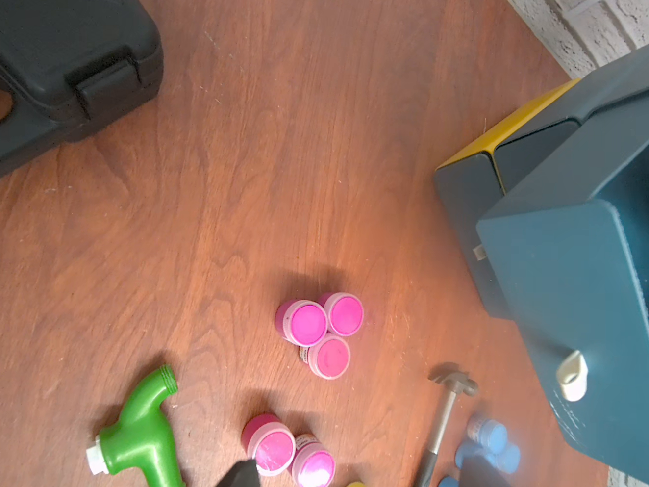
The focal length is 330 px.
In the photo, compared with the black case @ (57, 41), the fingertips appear lower.
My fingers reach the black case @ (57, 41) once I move 140mm to the left, 112mm up and 120mm forward.
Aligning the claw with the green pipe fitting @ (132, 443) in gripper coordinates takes 144mm to the left and 90mm down.
